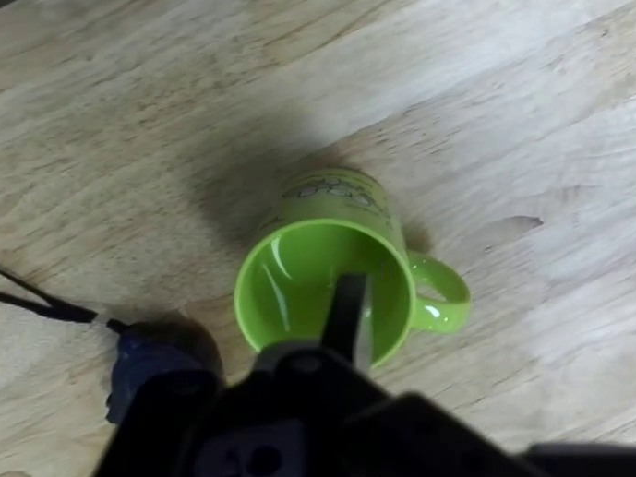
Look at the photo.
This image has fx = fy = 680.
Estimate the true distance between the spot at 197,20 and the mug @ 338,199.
13.0 cm
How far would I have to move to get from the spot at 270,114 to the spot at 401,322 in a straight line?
14.3 cm
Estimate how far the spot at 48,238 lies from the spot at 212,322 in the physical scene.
10.5 cm
